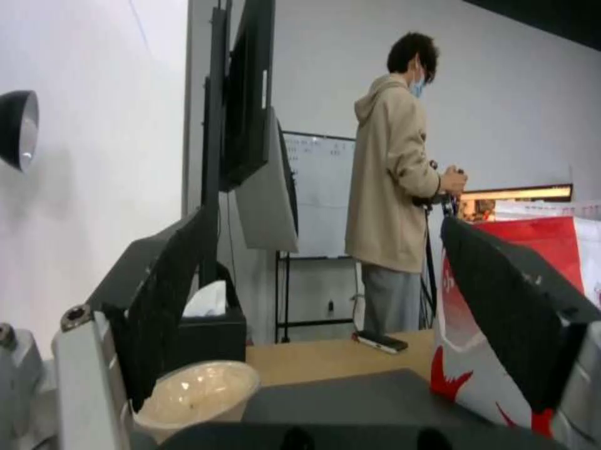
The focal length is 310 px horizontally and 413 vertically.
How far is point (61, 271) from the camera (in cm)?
71.1
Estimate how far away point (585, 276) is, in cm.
43.2
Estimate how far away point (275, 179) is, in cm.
181.4
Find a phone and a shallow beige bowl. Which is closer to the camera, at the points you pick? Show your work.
Phone: pixel (387, 344), depth ≈ 89.3 cm
Shallow beige bowl: pixel (213, 391), depth ≈ 51.4 cm
Depths: 51.4 < 89.3
Closer: shallow beige bowl
